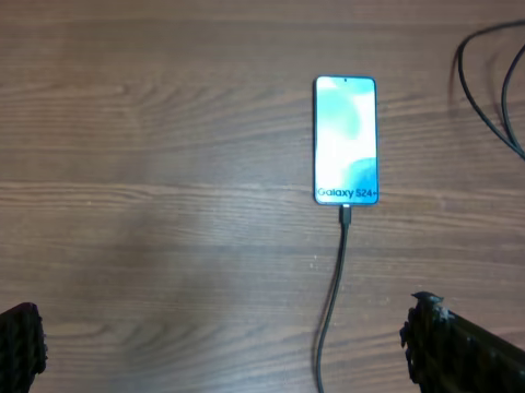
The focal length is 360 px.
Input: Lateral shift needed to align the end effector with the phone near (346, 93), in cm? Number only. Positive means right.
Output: 16.0
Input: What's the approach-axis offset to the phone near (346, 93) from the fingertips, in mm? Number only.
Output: 373
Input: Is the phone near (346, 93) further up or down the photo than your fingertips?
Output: up
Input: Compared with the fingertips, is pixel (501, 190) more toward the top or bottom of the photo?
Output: top
